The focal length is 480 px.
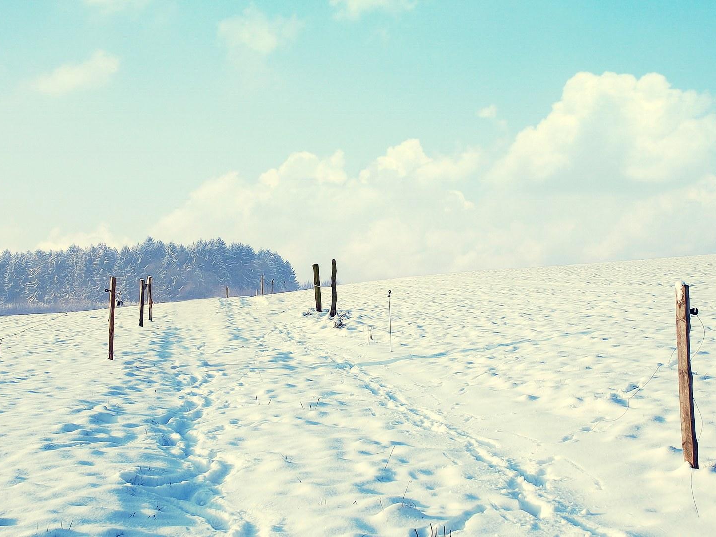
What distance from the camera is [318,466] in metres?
5.90

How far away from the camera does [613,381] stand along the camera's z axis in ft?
30.0

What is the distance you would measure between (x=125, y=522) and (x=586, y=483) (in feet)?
16.3

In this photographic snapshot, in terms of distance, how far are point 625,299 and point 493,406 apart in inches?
574

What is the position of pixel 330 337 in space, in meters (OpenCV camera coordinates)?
(-1.05, 2.61, 17.94)

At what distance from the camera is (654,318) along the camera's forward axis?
15373 millimetres

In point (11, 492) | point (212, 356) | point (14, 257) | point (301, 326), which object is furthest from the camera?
point (14, 257)

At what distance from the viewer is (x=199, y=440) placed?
22.9ft

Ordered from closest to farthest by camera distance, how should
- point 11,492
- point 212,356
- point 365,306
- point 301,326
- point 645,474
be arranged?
point 11,492 → point 645,474 → point 212,356 → point 301,326 → point 365,306

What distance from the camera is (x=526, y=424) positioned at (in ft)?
25.2

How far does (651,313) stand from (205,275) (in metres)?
71.8

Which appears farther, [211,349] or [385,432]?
[211,349]

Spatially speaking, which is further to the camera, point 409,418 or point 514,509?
point 409,418

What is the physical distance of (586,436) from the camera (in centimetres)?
702

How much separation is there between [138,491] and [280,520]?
5.32 ft

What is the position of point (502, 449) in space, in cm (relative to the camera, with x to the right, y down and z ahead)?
(202, 254, 669)

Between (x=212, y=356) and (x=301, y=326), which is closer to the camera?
(x=212, y=356)

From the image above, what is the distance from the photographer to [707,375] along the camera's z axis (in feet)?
29.7

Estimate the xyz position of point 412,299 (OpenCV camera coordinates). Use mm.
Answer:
(3032, 1735, 26389)

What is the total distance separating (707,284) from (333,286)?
17912mm

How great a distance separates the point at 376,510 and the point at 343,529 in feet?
1.64

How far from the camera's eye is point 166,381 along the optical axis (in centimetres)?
1121

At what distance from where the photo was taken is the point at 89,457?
5.92 meters
